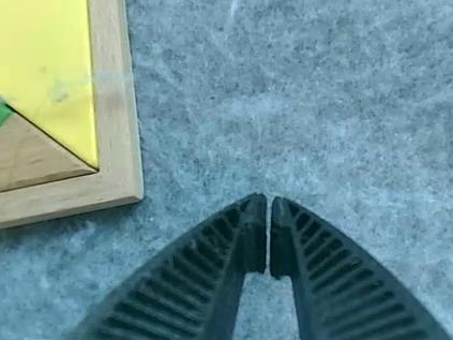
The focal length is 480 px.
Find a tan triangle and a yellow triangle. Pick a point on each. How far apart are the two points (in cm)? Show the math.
Tan triangle: at (20, 157), depth ≈ 14.7 cm
Yellow triangle: at (25, 47), depth ≈ 15.8 cm
Gap across the image ≈ 3.5 cm
Depth gap = 15.8 - 14.7 = 1.1 cm
Distance = sqrt(gap across the image^2 + depth gap^2) = sqrt(3.5^2 + 1.1^2) = 3.7 cm
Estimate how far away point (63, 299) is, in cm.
14.3
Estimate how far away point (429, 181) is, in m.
0.15
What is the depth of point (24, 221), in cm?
14.6
